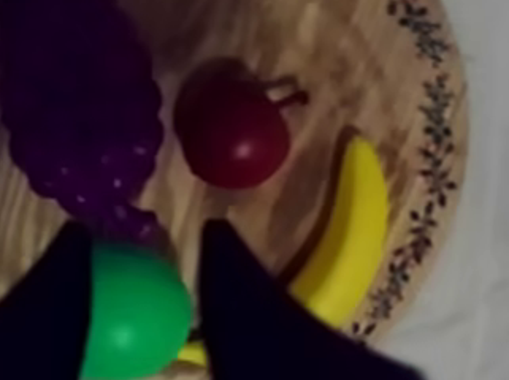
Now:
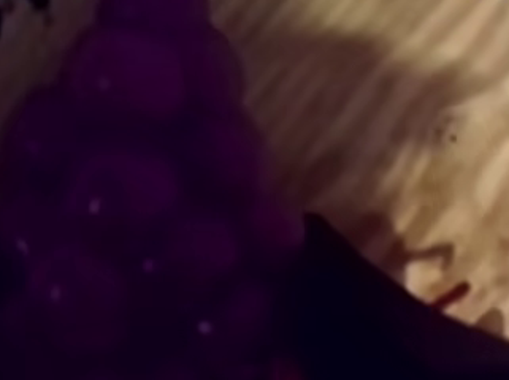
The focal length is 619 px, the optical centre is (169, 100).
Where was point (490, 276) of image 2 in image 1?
[335, 98]
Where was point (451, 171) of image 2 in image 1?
[275, 28]
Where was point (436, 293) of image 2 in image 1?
[296, 110]
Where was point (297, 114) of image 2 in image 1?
[170, 3]
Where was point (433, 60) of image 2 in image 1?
out of view
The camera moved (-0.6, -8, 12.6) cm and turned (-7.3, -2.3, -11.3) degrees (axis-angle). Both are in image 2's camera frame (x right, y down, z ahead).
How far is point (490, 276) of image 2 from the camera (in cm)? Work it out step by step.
Match in image 1: (335, 98)
Lens distortion: too large to triangulate
Depth ~ 17.3 cm
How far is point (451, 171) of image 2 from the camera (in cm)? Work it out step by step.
Match in image 1: (275, 28)
Lens distortion: too large to triangulate
Depth ~ 15.6 cm
